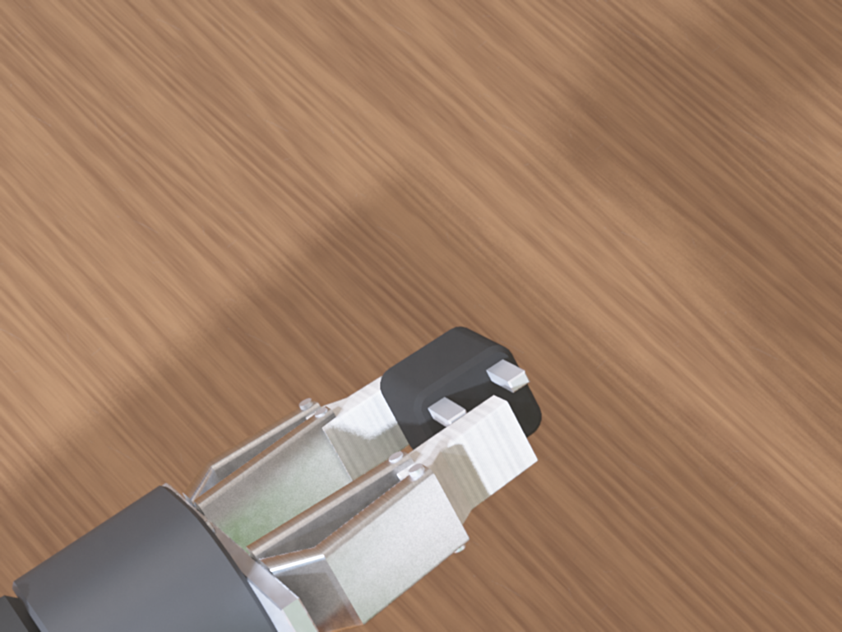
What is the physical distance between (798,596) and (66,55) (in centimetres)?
82.9

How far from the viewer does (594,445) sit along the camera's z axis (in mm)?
1616

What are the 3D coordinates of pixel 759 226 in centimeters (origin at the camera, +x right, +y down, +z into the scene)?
(30.1, -7.9, 170.7)

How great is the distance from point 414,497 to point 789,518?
1.09 m

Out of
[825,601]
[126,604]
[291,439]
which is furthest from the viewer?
[825,601]

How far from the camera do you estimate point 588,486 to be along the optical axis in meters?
1.60

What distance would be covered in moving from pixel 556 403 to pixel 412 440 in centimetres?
102.2

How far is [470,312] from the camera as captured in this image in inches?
65.89

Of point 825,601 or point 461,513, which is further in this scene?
point 825,601

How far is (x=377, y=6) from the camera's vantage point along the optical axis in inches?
71.57

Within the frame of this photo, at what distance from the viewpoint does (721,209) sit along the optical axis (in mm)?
1715

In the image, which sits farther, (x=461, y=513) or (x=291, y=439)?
(x=291, y=439)

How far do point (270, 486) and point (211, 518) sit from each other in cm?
2.2

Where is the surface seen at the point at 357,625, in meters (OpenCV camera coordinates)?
(-0.018, 0.087, 0.541)

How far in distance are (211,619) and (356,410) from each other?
103mm

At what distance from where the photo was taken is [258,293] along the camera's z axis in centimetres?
168.5

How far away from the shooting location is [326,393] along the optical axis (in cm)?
164.1

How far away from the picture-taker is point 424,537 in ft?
1.80

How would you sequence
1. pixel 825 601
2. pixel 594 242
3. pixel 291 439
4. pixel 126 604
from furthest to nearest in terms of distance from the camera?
1. pixel 594 242
2. pixel 825 601
3. pixel 291 439
4. pixel 126 604

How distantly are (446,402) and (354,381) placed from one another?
1.06 meters

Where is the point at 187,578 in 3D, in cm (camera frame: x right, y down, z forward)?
(-6.6, 7.4, 54.4)

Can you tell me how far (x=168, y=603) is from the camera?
0.54m
